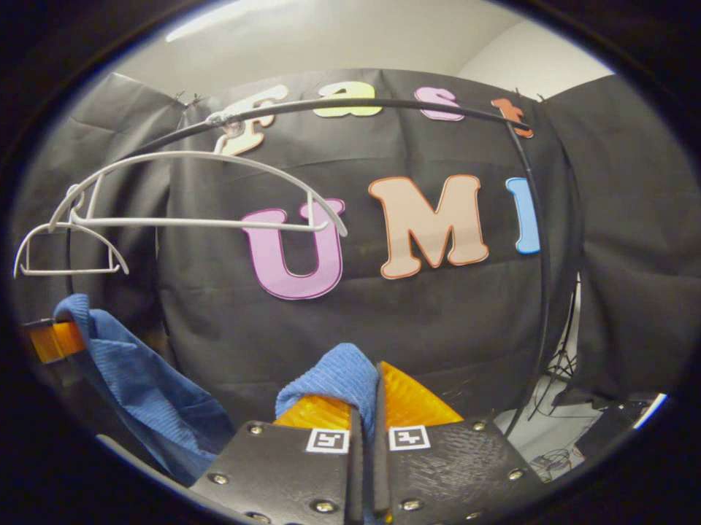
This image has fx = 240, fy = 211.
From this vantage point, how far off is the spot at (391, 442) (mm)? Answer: 57 millimetres
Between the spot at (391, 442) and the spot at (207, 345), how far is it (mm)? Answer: 705 millimetres
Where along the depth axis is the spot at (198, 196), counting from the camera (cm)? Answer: 59.4 centimetres
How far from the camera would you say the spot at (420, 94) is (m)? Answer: 0.648 metres
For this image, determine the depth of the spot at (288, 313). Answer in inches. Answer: 25.6 inches
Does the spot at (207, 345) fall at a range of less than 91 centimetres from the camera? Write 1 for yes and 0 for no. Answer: 1
